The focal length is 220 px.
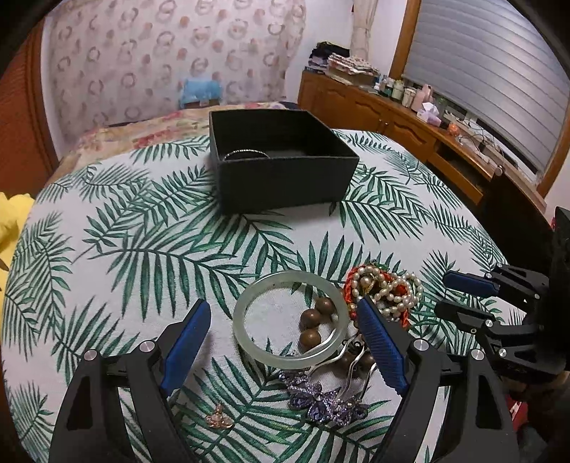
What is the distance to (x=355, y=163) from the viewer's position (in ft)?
0.633

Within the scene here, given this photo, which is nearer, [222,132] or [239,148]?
[222,132]

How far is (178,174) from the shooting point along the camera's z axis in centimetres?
22.6

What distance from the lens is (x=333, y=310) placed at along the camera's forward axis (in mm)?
141

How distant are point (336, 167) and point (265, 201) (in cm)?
7.1

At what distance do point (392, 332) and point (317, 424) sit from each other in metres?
0.080

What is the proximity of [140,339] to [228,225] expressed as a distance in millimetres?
118

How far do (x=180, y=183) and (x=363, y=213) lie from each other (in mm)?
201

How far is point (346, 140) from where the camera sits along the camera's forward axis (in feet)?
1.176

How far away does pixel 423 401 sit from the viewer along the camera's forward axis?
0.040m

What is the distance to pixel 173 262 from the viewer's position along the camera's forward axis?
0.154 meters

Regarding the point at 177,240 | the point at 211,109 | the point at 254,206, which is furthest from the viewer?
the point at 211,109

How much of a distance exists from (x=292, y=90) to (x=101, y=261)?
2.324 m

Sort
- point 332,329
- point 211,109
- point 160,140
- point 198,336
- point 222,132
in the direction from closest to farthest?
1. point 198,336
2. point 332,329
3. point 222,132
4. point 160,140
5. point 211,109

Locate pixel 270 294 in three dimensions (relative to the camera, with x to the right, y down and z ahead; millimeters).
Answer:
(-10, 44, 151)

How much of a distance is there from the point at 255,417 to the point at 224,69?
2.168 m

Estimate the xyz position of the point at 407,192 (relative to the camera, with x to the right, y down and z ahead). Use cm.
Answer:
(17.7, -5.9, 28.0)

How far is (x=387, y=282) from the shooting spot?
149 millimetres

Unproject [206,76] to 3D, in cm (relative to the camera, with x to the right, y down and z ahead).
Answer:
(-68.2, -138.3, 149.8)

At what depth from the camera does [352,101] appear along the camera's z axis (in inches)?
55.36

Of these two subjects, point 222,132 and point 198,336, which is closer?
point 198,336

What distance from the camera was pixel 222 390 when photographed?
10.2 cm

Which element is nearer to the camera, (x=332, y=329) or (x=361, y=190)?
(x=332, y=329)
